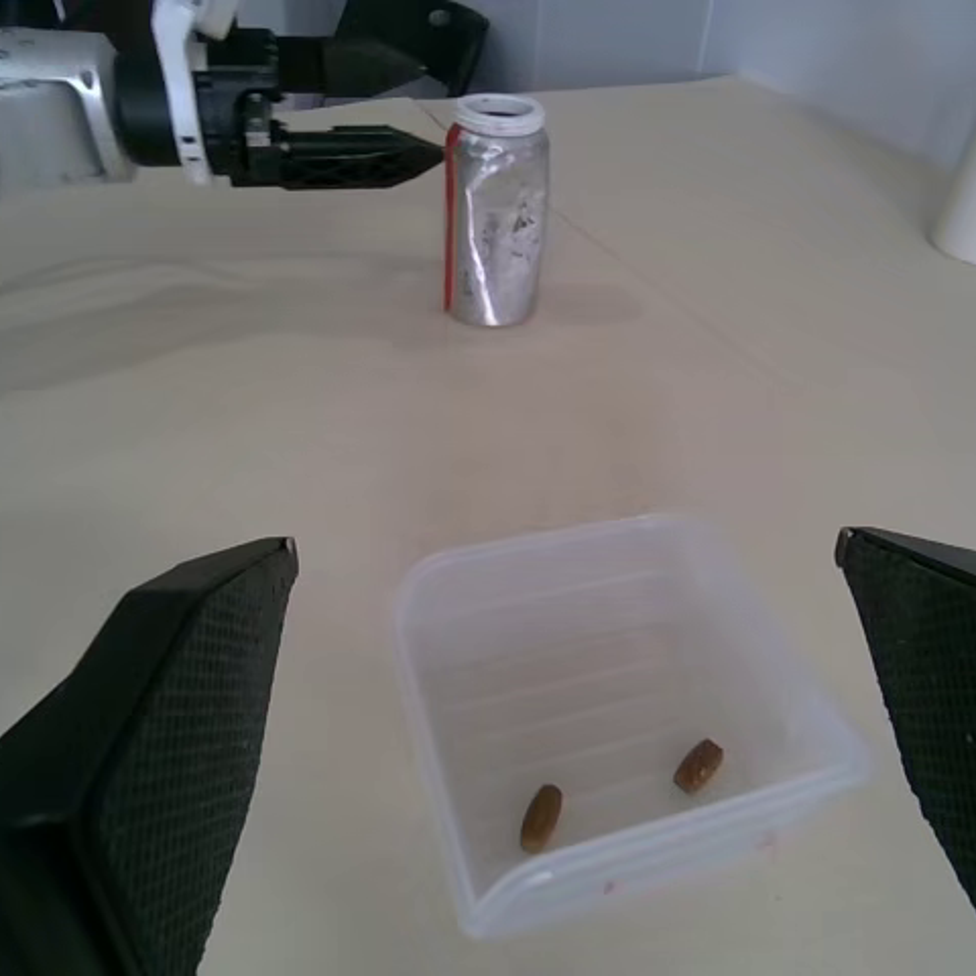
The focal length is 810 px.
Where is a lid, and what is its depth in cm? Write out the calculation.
Position in the image: (507, 116)
Endpoints: (456, 115), (543, 115)
Size in the image = 543 − 456 = 87 px
True size ≈ 4.2 cm
Depth = focal length × true size / size in the image = 810 × 4.2 / 87 = 39.1 cm
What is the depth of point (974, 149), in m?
0.547
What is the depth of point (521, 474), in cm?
34.4
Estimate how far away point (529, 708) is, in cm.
25.3
